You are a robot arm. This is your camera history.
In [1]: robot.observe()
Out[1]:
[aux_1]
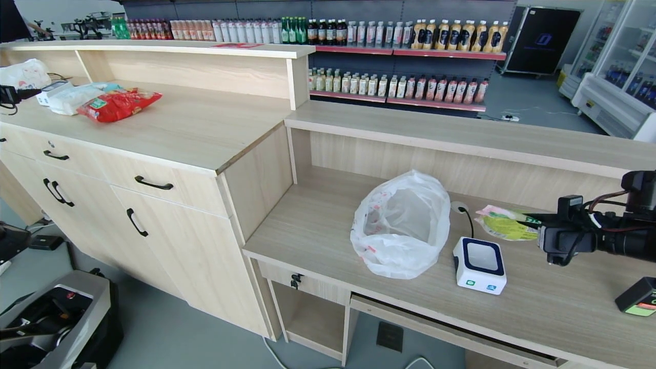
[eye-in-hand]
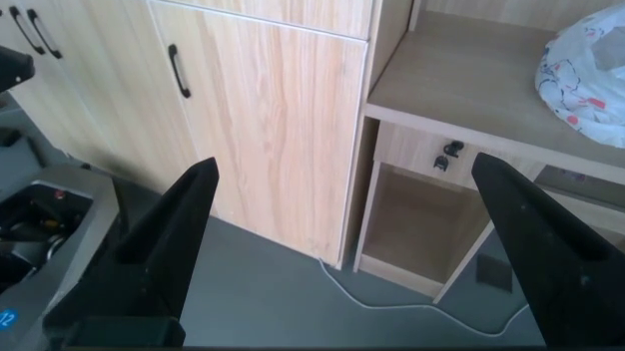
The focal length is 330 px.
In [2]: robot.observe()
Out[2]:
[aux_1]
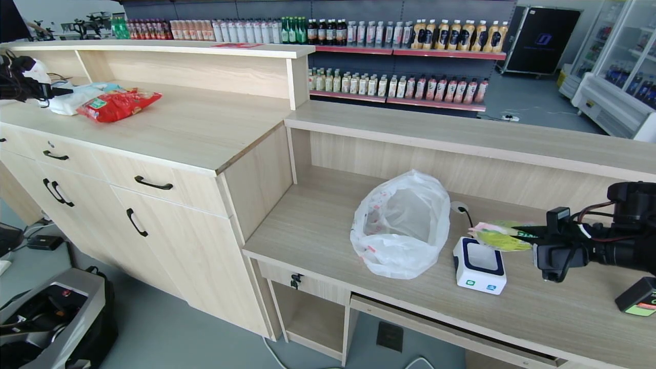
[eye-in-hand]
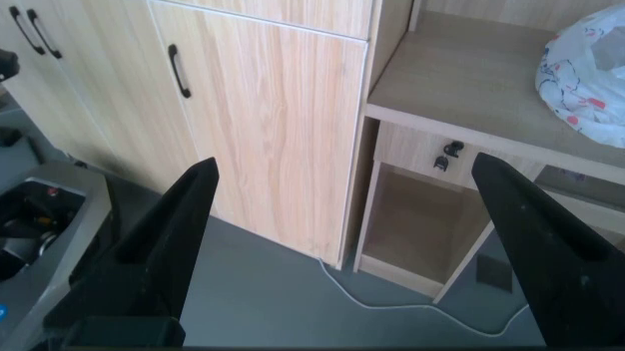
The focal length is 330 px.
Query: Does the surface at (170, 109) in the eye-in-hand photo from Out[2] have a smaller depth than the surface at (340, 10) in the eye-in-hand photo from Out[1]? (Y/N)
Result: N.
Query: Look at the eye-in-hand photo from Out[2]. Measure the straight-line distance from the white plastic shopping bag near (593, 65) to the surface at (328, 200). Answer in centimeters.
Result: About 55.9 cm.
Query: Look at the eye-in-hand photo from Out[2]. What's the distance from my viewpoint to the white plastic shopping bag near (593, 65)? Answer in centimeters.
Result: About 50.9 cm.
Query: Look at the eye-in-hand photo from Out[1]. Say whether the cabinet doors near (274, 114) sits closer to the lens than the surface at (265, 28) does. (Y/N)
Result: N.
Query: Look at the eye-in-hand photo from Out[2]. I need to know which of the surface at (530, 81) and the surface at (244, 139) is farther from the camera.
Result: The surface at (244, 139).
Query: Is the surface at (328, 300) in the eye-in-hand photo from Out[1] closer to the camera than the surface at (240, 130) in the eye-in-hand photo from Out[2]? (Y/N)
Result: N.
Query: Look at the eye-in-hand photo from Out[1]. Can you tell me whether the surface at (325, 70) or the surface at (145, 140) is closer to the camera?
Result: The surface at (325, 70).
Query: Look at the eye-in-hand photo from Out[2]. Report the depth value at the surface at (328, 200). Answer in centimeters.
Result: About 82.8 cm.
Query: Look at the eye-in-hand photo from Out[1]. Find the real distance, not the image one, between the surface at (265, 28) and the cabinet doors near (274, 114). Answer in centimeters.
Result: About 17.9 cm.
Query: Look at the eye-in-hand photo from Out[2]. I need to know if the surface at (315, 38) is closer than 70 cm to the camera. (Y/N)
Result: Y.
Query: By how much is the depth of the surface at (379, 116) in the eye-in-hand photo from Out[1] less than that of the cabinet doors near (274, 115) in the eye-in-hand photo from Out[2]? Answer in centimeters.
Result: 10.2 cm.
